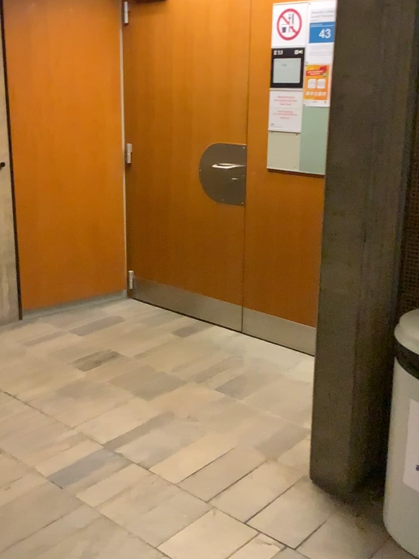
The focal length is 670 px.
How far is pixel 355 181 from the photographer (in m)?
2.29

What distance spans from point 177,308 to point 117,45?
5.74 feet

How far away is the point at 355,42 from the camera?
7.05 feet

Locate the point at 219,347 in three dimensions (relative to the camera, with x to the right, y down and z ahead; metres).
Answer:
(0.06, 0.39, 3.93)

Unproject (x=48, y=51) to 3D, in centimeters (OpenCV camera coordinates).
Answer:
(-97, -136, 394)

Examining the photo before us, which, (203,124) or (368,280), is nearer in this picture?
(368,280)

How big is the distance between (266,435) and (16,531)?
1.13m

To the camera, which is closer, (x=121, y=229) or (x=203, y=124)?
(x=203, y=124)

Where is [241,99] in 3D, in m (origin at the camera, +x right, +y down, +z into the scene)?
(0.18, -1.01, 3.74)

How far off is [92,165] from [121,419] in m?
1.88

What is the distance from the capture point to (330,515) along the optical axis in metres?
2.44

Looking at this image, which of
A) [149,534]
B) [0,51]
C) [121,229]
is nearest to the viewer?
[149,534]

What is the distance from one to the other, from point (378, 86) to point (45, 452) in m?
1.91

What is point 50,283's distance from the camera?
4.37 meters

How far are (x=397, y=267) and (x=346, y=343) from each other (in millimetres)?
434

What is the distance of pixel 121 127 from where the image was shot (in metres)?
4.43

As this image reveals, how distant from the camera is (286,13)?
3401mm

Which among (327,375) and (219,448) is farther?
(219,448)

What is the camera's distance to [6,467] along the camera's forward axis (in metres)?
2.66

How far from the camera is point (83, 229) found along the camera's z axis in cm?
440

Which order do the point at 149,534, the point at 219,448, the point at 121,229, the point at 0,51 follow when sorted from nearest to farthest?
the point at 149,534, the point at 219,448, the point at 0,51, the point at 121,229

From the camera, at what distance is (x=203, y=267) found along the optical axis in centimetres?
422

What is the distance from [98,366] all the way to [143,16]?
2164 mm
